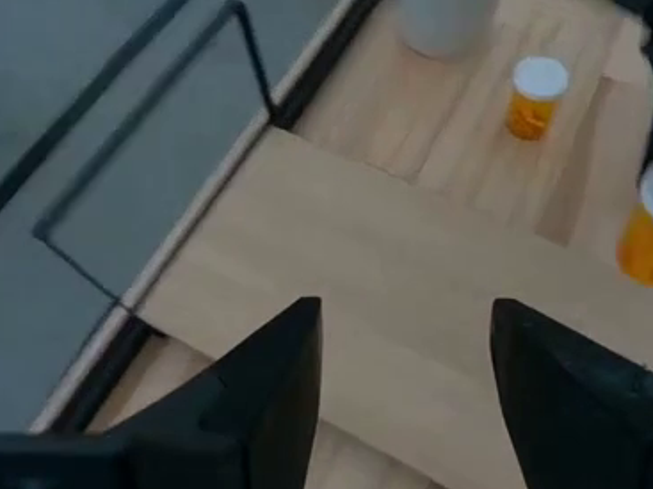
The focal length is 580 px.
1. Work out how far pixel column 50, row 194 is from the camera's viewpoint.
Roughly 160.3 centimetres from the viewpoint.
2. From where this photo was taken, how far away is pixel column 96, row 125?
170.3 centimetres or so.
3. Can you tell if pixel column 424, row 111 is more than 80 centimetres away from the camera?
no
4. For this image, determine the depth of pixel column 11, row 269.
150.9 centimetres or so.
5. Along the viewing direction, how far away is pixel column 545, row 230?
Somewhere near 48.5 centimetres.
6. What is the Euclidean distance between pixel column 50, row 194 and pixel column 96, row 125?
Looks like 24.7 centimetres.
